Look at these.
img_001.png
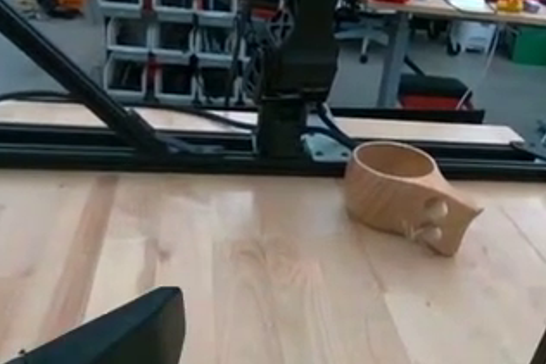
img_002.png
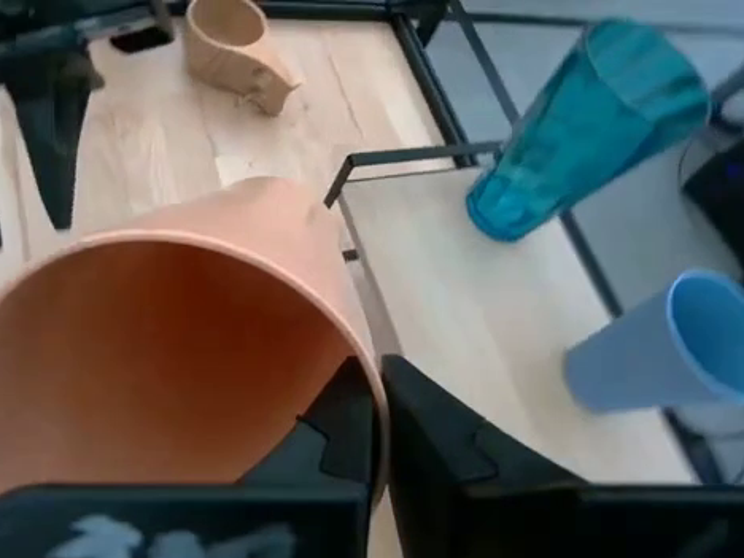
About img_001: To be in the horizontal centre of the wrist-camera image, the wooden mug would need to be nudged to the left.
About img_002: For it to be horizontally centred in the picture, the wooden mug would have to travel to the right.
